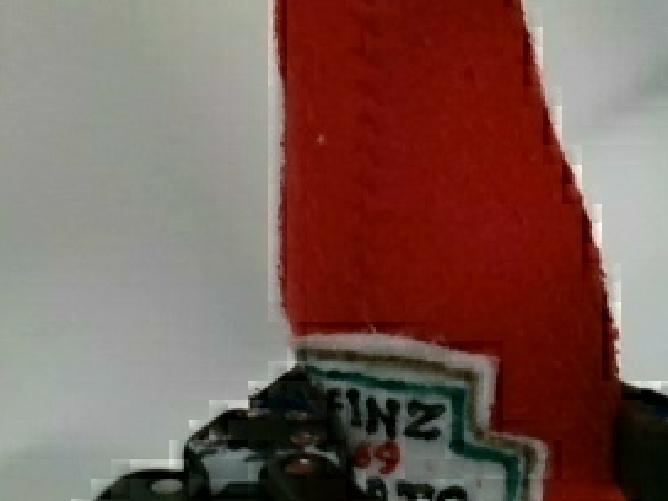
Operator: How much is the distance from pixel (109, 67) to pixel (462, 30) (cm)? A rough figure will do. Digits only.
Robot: 22
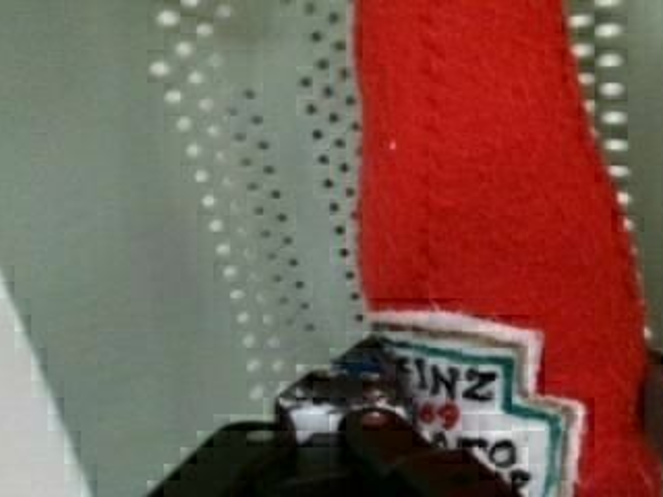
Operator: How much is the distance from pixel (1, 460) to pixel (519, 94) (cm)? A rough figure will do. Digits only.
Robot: 18
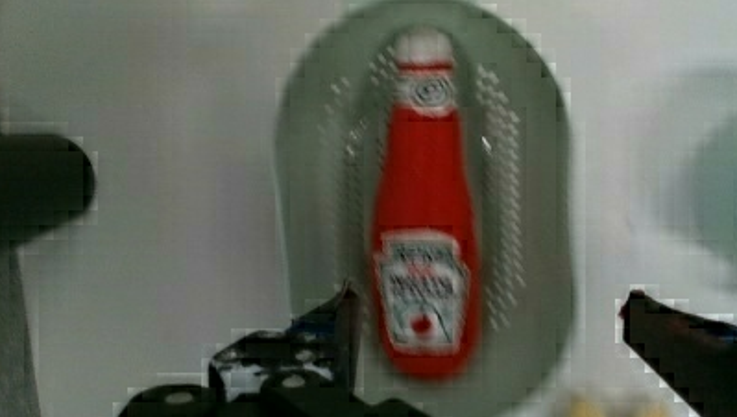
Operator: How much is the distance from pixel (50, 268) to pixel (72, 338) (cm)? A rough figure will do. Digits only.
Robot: 5
